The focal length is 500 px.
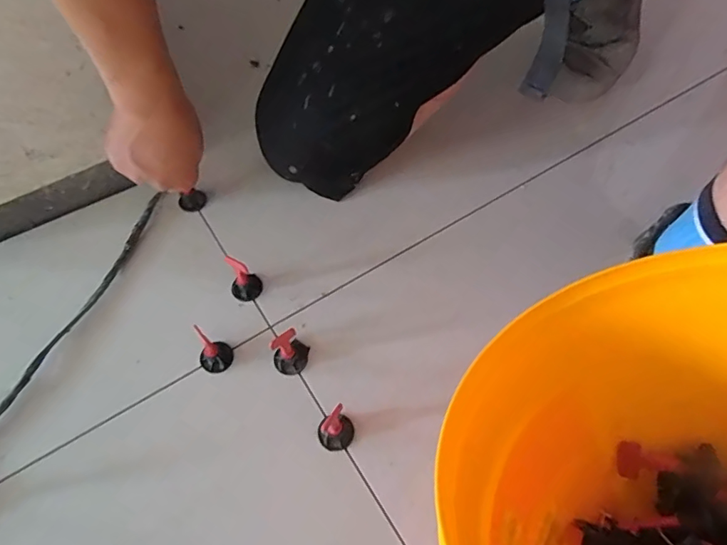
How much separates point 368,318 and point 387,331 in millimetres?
23

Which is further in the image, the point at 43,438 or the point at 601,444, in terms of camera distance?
the point at 43,438

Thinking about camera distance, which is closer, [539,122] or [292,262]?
[292,262]

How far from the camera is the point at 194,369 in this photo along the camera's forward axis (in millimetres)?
465

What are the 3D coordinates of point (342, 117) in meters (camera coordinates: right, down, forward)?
(-0.019, -0.143, 0.462)

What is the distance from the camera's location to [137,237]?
0.537 metres

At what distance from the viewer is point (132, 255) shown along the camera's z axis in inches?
20.75

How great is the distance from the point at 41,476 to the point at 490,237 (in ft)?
1.565

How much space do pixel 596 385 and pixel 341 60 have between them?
12.99 inches

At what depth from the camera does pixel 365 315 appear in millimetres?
492

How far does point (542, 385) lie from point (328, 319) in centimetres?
23.8

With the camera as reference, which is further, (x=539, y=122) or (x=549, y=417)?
(x=539, y=122)

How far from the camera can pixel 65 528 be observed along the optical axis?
1.323 ft

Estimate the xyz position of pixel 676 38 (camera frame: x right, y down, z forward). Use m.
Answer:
(0.373, -0.279, 0.610)

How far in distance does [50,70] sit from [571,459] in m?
0.528

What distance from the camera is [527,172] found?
0.570m

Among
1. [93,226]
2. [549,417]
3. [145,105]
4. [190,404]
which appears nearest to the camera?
[549,417]

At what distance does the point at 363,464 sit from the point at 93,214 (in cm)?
41.1

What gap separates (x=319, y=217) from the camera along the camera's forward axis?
55.3 centimetres

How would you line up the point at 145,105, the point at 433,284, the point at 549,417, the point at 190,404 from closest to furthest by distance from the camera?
the point at 549,417, the point at 145,105, the point at 190,404, the point at 433,284

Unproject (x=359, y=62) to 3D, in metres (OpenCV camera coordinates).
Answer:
(-0.004, -0.183, 0.439)

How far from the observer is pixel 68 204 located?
554 millimetres

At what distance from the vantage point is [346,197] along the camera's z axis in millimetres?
562
